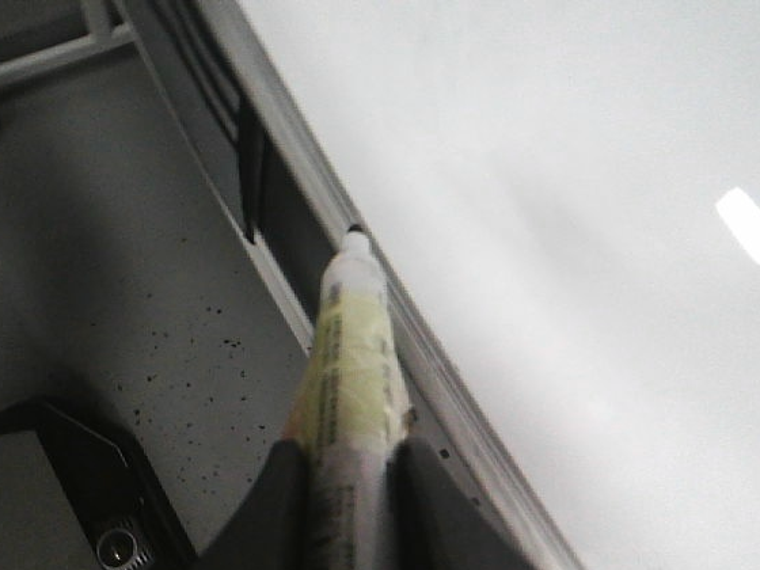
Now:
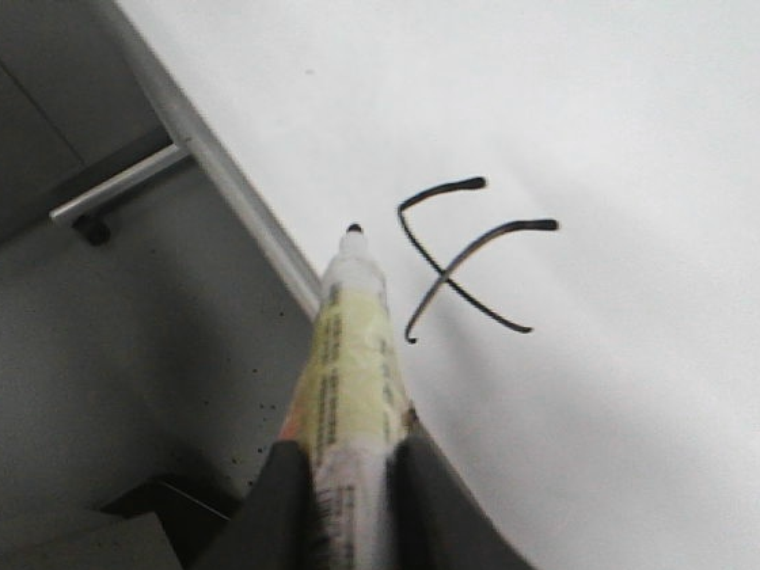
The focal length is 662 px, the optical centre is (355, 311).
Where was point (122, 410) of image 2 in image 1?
out of view
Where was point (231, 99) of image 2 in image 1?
out of view
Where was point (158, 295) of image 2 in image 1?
[50, 201]
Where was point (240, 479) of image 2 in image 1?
[125, 407]
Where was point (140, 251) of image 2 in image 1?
[34, 151]
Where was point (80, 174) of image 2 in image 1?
out of view
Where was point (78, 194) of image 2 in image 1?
out of view
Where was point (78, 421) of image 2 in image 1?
out of view
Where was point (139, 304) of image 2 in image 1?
[27, 208]
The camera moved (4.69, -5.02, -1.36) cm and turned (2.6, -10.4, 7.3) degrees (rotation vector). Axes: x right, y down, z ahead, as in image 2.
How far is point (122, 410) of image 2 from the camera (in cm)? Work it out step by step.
Match in image 1: out of view, so can't triangulate
Depth by eye: about 118.4 cm
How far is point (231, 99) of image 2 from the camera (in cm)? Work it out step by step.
Match in image 1: out of view, so can't triangulate
Depth by eye: about 34.4 cm
